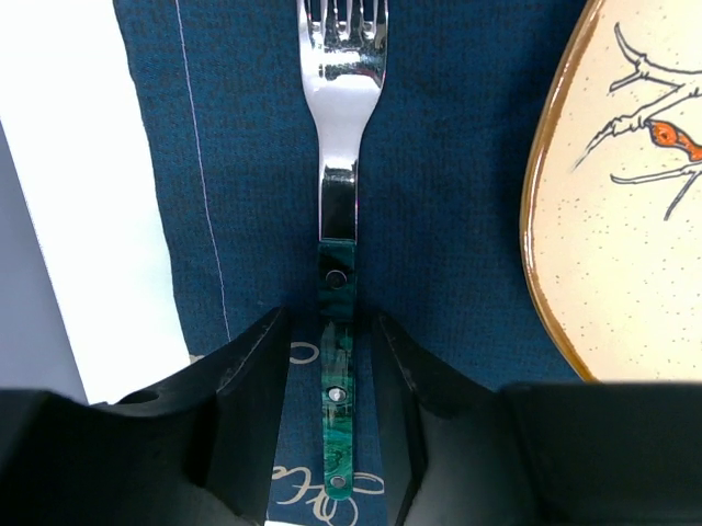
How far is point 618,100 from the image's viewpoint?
0.339 feet

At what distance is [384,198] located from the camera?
13.4cm

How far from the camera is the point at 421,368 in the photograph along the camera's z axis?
3.60 inches

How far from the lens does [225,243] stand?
14.8cm

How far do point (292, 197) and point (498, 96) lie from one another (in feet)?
0.222

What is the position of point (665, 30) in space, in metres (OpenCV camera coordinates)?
(0.073, -0.055, 0.098)

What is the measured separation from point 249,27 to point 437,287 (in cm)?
9.7

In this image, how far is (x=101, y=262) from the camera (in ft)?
0.522

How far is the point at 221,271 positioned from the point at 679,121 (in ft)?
0.465

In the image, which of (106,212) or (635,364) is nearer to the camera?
(635,364)

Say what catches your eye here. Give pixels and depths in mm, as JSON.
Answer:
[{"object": "fork", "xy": [341, 132], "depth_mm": 124}, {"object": "plate", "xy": [625, 219], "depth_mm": 117}, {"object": "blue mat", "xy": [439, 163], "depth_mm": 127}]

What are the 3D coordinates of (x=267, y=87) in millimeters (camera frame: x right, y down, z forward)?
(-23, -54, 126)

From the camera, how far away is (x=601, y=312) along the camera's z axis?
123mm

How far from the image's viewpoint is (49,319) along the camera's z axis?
175mm

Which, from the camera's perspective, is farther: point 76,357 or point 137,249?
point 76,357

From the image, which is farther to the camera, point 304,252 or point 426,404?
point 304,252

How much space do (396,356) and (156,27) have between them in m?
0.116

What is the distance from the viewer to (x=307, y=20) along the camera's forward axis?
0.374ft
